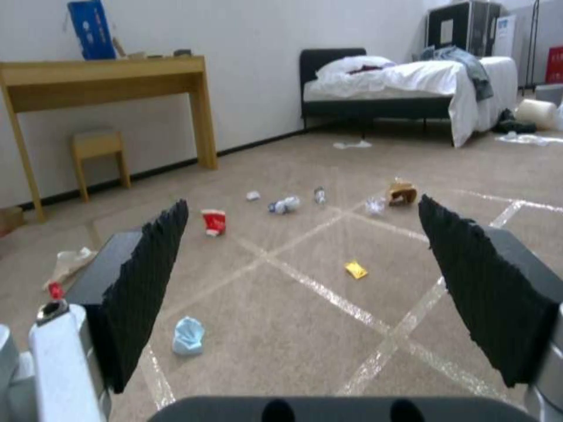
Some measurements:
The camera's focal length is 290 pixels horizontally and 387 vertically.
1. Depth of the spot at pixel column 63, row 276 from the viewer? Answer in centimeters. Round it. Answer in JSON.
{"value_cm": 123}
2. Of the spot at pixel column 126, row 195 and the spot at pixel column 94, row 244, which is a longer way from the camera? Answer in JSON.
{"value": "spot at pixel column 126, row 195"}
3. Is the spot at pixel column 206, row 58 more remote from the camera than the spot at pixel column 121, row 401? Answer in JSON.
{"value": true}
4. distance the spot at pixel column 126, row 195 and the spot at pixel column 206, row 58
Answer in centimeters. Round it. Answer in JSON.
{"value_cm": 137}
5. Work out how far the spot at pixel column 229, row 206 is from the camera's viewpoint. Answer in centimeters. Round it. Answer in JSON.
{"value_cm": 186}
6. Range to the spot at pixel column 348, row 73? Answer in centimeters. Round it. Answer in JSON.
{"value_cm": 353}
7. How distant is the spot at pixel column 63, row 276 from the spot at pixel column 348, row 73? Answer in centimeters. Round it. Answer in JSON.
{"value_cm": 326}
